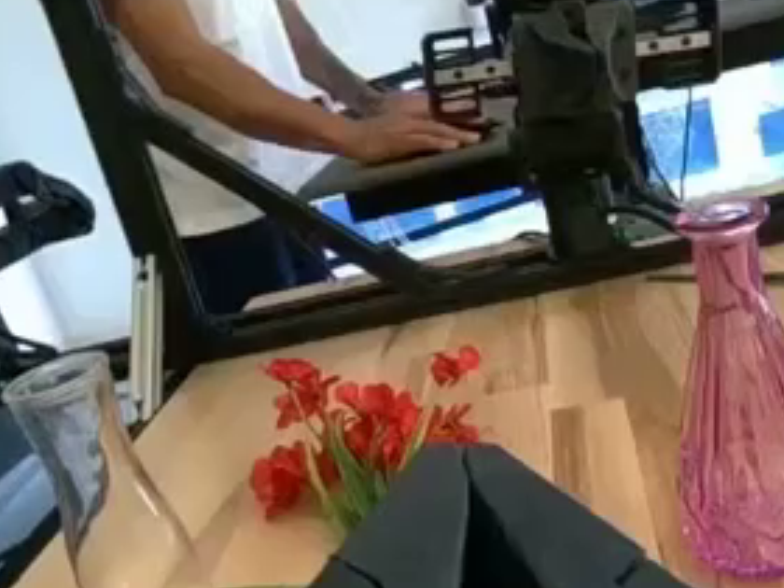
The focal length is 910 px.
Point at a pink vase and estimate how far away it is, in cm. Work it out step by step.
Location: (763, 460)
Opposite edges: (750, 199), (770, 574)
Span in pixels = sqrt((770 - 750)^2 + (574 - 199)^2) = 376 px
Real span ≈ 14.9 cm
Distance = focal length * real span / span in pixels = 910 * 14.9 / 376 = 36.1 cm
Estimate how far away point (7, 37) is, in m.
3.266
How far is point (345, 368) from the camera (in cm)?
71.4
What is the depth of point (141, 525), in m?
0.416
